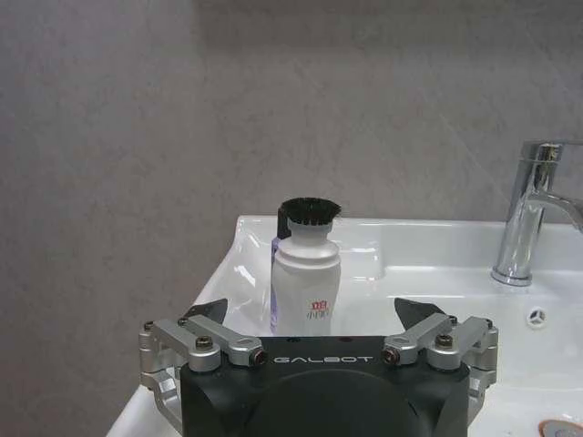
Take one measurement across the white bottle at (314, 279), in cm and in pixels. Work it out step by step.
Real size: about 4.0 cm
Edges: (272, 276), (338, 282)
Size in pixels = sqrt((338 - 272)^2 + (282 - 276)^2) = 66 px
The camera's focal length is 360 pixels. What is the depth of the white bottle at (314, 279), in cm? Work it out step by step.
Depth = focal length * real size / size in pixels = 360 * 4.0 / 66 = 21.8 cm
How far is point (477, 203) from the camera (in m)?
0.543
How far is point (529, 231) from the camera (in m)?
0.467
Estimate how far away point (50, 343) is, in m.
0.606
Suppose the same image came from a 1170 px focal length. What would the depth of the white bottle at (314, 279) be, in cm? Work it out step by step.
Depth = focal length * real size / size in pixels = 1170 * 4.0 / 66 = 70.9 cm
